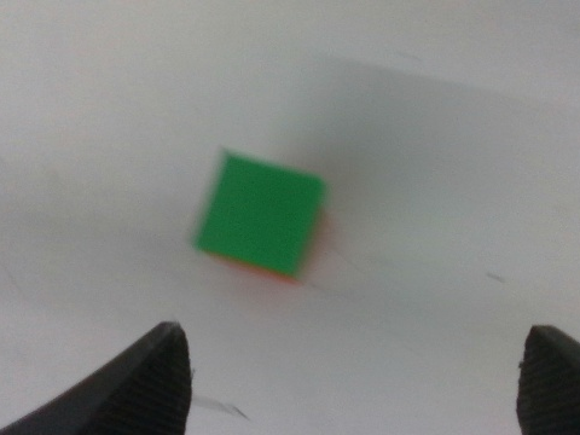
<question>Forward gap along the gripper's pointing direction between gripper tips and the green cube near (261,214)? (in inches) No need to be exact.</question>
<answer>Close to 6 inches.</answer>
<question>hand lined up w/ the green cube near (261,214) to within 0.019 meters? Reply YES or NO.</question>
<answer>NO</answer>
